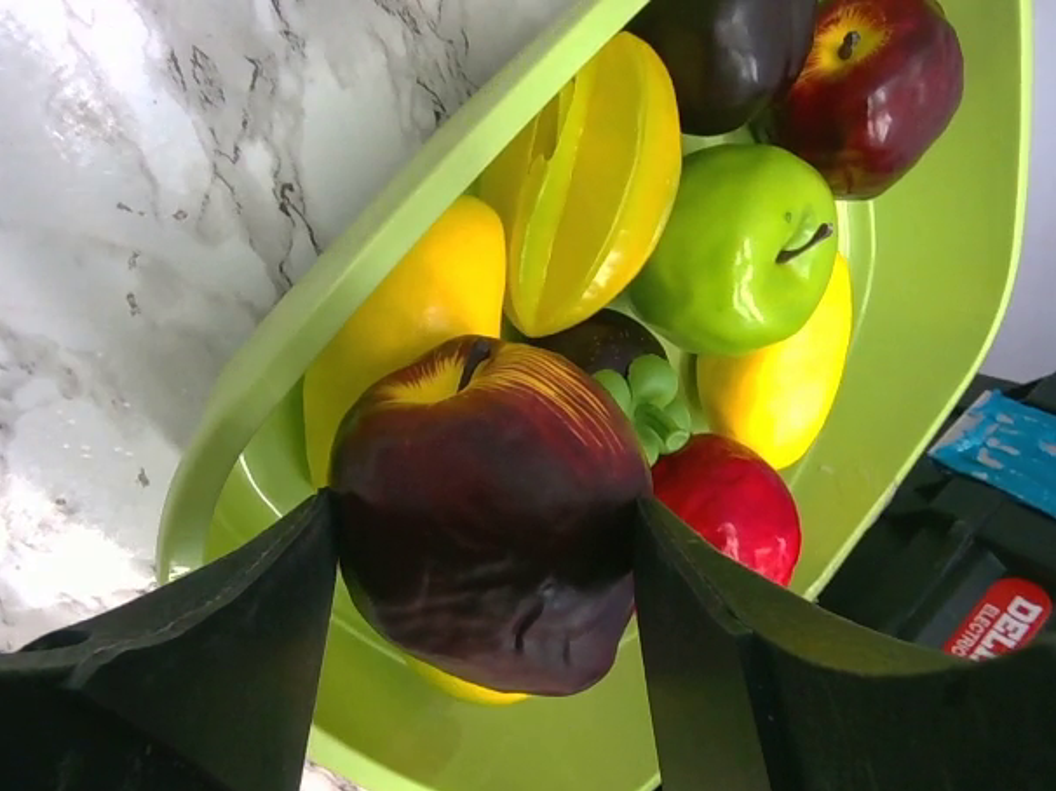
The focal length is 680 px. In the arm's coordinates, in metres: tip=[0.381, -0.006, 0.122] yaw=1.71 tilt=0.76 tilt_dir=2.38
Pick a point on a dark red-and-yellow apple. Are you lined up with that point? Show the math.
Dark red-and-yellow apple: pixel (480, 542)
Going straight down, the gripper lands at: (487, 512)
Offset right in the image: about -0.012 m
Offset up in the image: about 0.006 m, ignoring height (the point only appears below the landing spot because of the viewpoint)
Image right, in the arm's axes = (cos(yaw), sin(yaw)) = (cos(1.71), sin(1.71)) = (-0.139, 0.990)
Image up, in the arm's axes = (-sin(yaw), cos(yaw)) = (-0.990, -0.139)
Move = offset right * image right + offset up * image up = -0.012 * (-0.139, 0.990) + 0.006 * (-0.990, -0.139) = (-0.004, -0.013) m
Goal = tip + move = (0.381, -0.006) + (-0.004, -0.013) = (0.377, -0.019) m
Length of the move = sqrt((-0.004)^2 + (-0.013)^2) = 0.014 m
Lined up (within 0.02 m)? 0.014 < 0.02, so yes
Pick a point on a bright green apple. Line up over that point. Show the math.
Bright green apple: pixel (739, 244)
Going straight down, the gripper lands at: (487, 512)
Offset right in the image: about 0.125 m
Offset up in the image: about 0.040 m
Image right, in the arm's axes = (cos(yaw), sin(yaw)) = (cos(1.71), sin(1.71)) = (-0.139, 0.990)
Image up, in the arm's axes = (-sin(yaw), cos(yaw)) = (-0.990, -0.139)
Move = offset right * image right + offset up * image up = 0.125 * (-0.139, 0.990) + 0.040 * (-0.990, -0.139) = (-0.057, 0.118) m
Goal = tip + move = (0.381, -0.006) + (-0.057, 0.118) = (0.324, 0.112) m
Length of the move = sqrt((-0.057)^2 + 0.118^2) = 0.131 m
Already lined up (within 0.02 m)? 0.131 >= 0.02, so no
